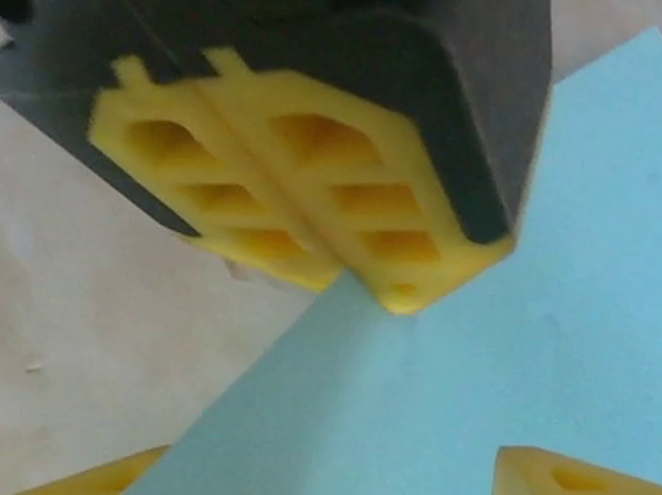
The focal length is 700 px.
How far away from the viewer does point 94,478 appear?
3.21 inches

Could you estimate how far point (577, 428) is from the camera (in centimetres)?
15.4

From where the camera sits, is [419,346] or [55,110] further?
[419,346]

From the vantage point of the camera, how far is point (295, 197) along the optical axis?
3.17 inches

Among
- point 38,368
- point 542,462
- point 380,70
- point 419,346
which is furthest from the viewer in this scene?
point 419,346

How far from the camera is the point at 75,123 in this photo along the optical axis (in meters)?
0.077

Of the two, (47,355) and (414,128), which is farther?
(47,355)

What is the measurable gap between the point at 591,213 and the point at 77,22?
0.476 feet

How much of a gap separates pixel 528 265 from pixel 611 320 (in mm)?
26

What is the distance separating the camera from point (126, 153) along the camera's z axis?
0.080 metres

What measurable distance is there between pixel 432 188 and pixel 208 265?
0.077 metres

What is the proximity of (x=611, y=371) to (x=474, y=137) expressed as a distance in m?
0.121

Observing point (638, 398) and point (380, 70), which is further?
point (638, 398)

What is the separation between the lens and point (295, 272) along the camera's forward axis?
0.349 feet

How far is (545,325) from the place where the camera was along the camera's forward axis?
16.0 centimetres

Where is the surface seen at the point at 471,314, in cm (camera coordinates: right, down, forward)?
(3.0, 1.5, 15.2)

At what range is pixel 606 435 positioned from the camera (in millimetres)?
156

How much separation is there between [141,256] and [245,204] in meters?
0.053

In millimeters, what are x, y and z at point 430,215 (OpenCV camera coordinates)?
(11, -4, 77)

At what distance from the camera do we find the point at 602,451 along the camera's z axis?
154 millimetres

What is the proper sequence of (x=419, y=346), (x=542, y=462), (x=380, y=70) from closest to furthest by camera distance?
(x=380, y=70)
(x=542, y=462)
(x=419, y=346)

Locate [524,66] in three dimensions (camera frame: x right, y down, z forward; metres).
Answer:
(0.021, -0.020, 0.076)
